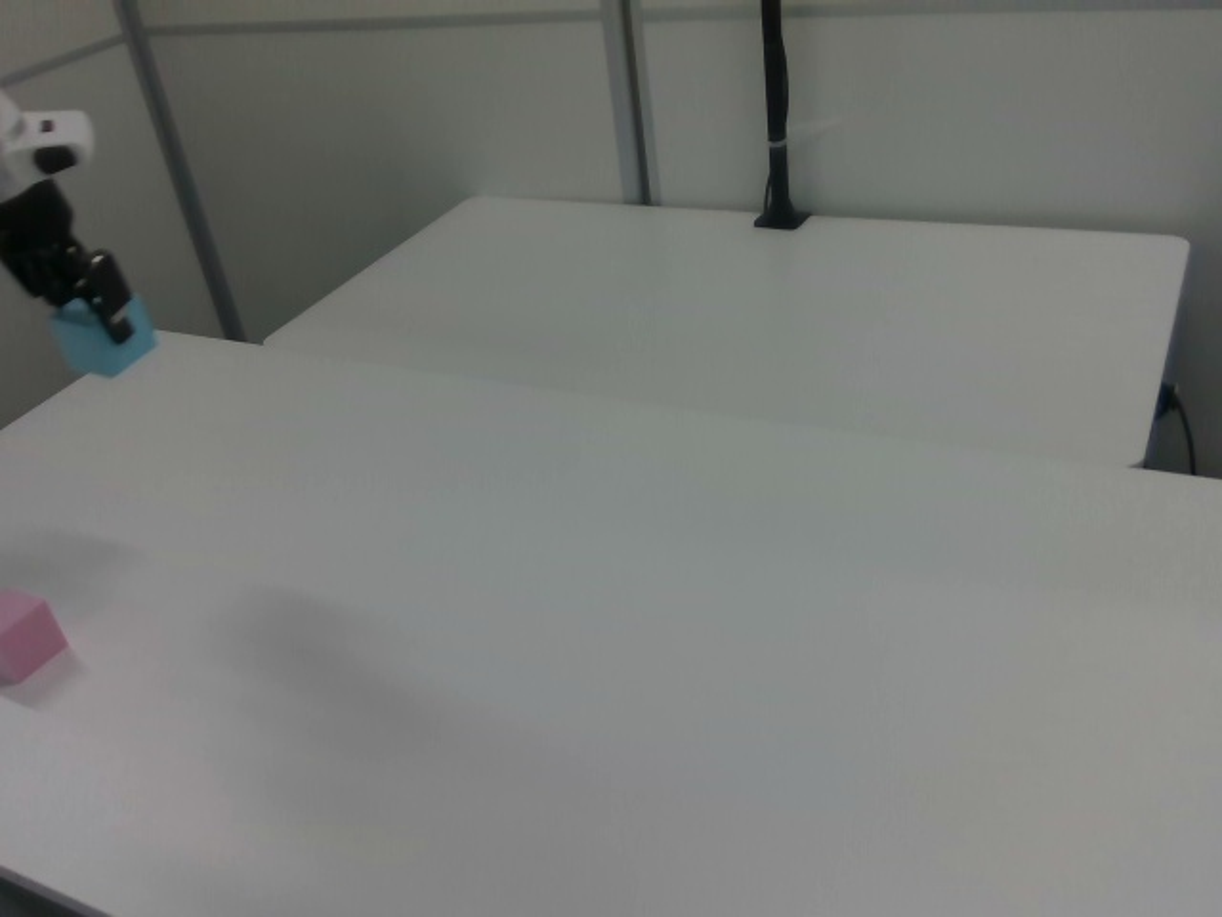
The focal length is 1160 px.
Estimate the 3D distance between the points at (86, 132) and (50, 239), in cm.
10.2
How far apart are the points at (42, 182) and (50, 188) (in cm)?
0.7
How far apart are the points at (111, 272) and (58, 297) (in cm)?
10.3
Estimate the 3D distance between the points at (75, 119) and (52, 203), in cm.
7.7
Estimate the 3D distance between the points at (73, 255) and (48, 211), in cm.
4.5
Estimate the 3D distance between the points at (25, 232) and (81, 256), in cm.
4.9
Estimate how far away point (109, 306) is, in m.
1.074
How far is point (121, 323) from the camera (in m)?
1.113
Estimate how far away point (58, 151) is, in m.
0.987
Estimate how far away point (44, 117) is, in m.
1.011
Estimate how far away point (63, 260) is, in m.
1.052
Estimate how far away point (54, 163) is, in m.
0.992
